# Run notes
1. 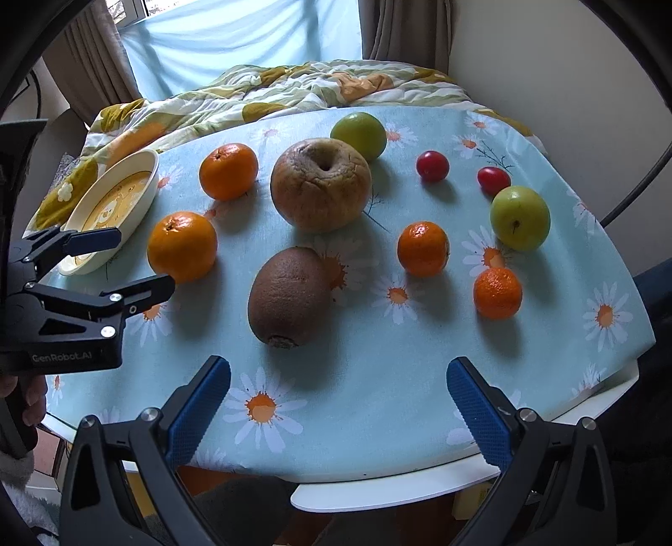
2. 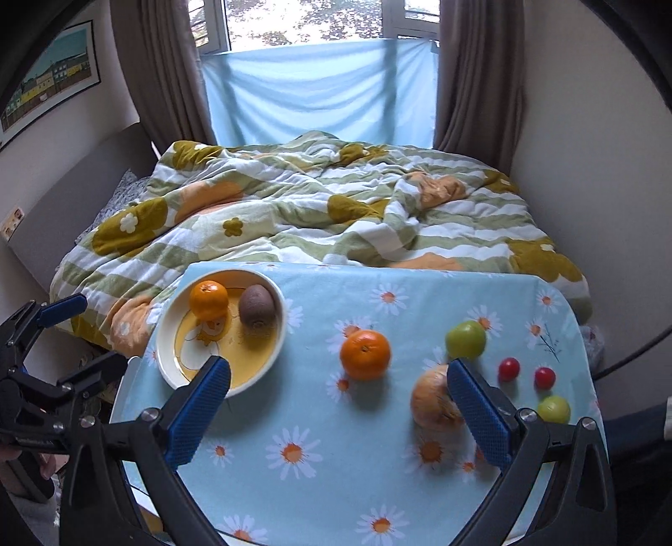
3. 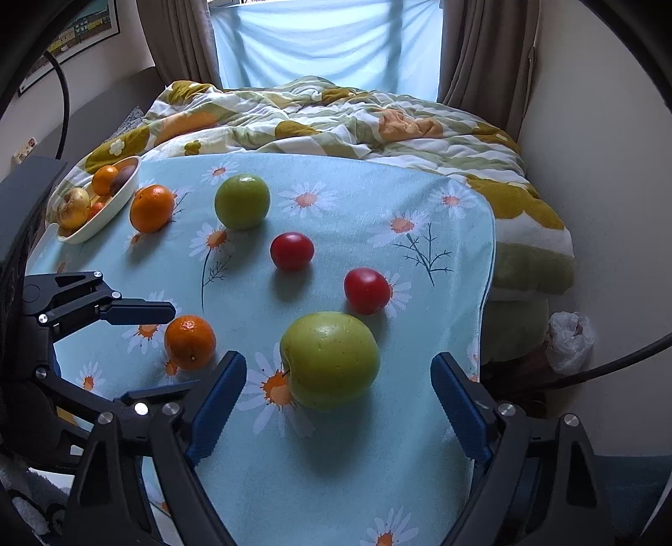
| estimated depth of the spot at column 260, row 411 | 15cm. |
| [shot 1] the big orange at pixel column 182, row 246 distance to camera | 15cm. |
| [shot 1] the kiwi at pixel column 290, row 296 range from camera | 14cm. |
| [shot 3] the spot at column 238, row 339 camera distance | 18cm. |
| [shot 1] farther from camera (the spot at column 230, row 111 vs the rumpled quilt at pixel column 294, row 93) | The rumpled quilt at pixel column 294, row 93. |
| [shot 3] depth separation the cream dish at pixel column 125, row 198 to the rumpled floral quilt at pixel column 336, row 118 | 50cm. |
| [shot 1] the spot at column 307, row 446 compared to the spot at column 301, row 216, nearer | The spot at column 307, row 446. |
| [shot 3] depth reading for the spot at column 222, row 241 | 23cm. |
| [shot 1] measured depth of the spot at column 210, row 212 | 22cm. |
